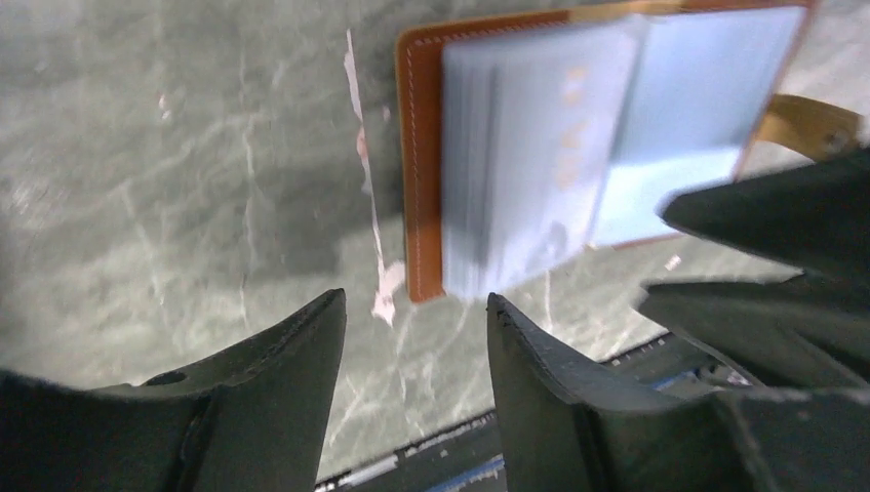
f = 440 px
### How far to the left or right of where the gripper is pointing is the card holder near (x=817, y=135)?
16.4 centimetres right

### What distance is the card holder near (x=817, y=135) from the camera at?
18.2 centimetres

